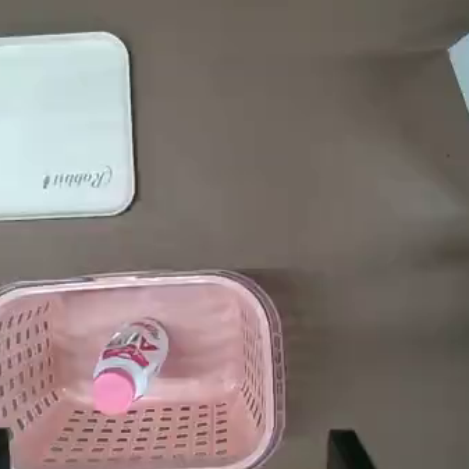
distance from fingertips to the basket located at (x=267, y=366) (cm): 35.2
